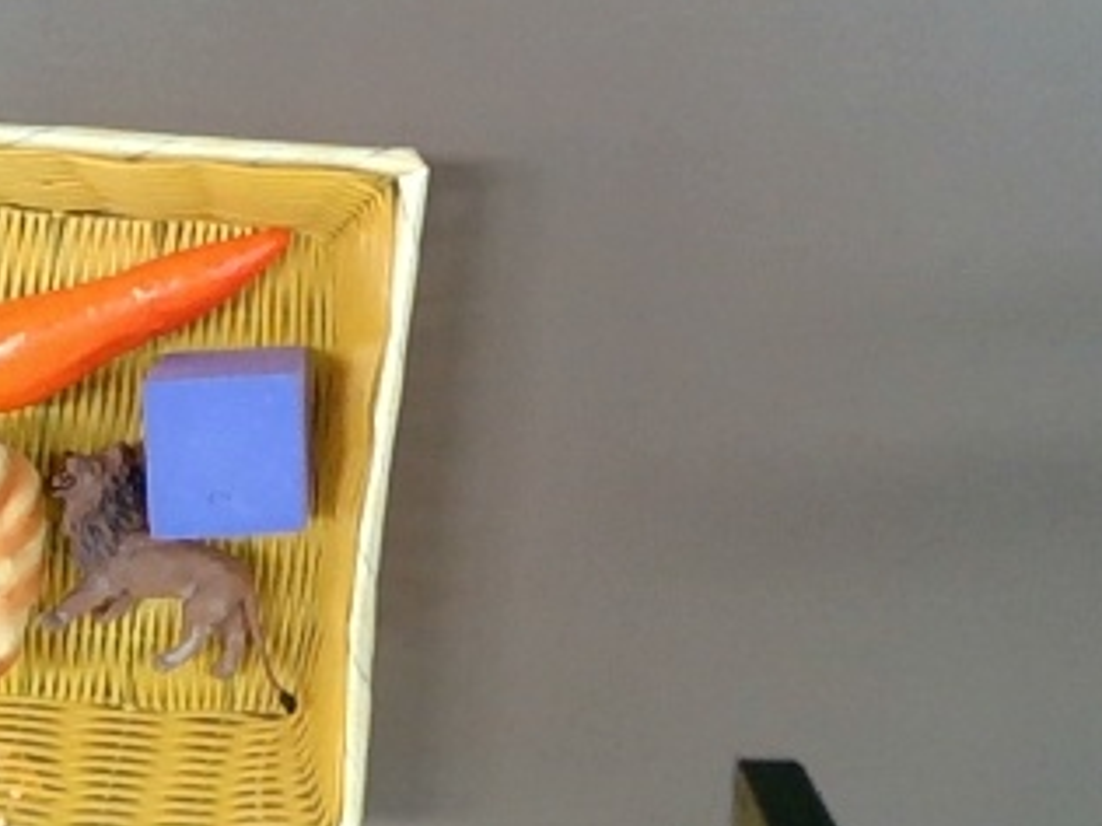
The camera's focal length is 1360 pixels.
Suppose a bug flipped the camera feed horizontally. Would the purple cube at [225, 411] then show up to the right or left of the orange carrot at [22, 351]?
Answer: left
If some code reports x(the orange carrot) < x(the purple cube at [225, 411]) for this photo, which way across the image, left or right, does its x-axis run?
Answer: right
